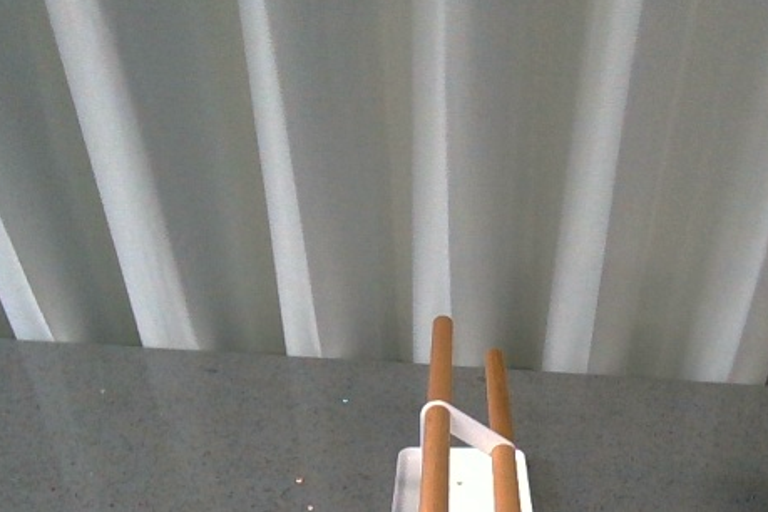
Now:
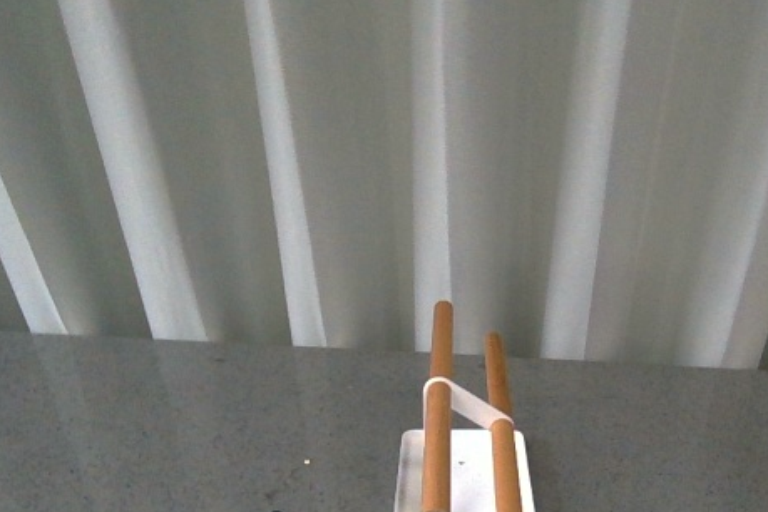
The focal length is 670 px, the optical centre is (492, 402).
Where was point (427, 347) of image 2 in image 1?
[426, 359]
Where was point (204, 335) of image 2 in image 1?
[195, 343]
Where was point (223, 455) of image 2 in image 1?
[212, 473]
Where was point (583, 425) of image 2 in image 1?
[586, 443]
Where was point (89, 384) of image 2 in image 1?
[75, 394]
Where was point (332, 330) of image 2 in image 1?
[327, 340]
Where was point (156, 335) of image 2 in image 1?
[145, 342]
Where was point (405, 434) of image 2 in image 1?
[402, 452]
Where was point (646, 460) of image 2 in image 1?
[652, 482]
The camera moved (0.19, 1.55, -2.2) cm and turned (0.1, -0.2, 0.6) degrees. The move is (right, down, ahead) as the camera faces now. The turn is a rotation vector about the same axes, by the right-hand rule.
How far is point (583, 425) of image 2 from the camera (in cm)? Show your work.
Match in image 1: (586, 443)
Lens distortion: small
With the camera's turn undone = (586, 443) rotated by (-0.1, 0.2, -0.6) degrees = (589, 443)
Disparity in y = 443 − 425 = 18 px
Pixels from centre = 443 − 402 = 41 px
Depth = (focal length × move down − pixels from centre × move ahead) / disparity = (670 × 1.55 − 41 × (-2.2)) / 18 = (1038.5 − (-90.2)) / 18 = 1128.7 / 18 = 62.7 cm
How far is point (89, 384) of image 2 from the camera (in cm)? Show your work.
Match in image 1: (75, 394)
Lens distortion: small
With the camera's turn undone = (75, 394) rotated by (-0.1, 0.2, -0.6) degrees = (78, 400)
Disparity in y = 400 − 384 = 16 px
Pixels from centre = 400 − 402 = -2 px
Depth = (focal length × move down − pixels from centre × move ahead) / disparity = (670 × 1.55 − (-2) × (-2.2)) / 16 = (1038.5 − 4.4) / 16 = 1034.1 / 16 = 64.6 cm
